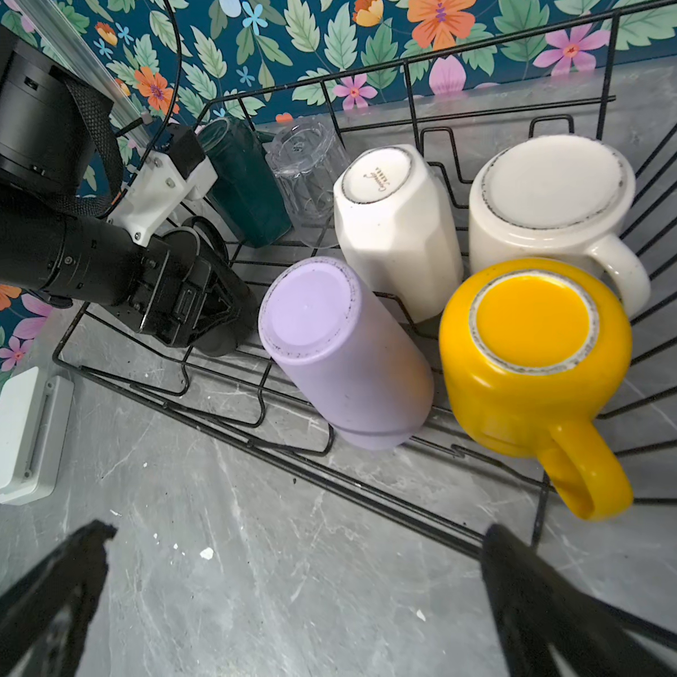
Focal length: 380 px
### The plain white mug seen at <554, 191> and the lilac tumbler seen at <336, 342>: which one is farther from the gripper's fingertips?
The plain white mug.

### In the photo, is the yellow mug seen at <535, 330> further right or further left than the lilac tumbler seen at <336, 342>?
Right.

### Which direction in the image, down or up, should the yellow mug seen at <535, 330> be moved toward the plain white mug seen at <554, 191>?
Up.

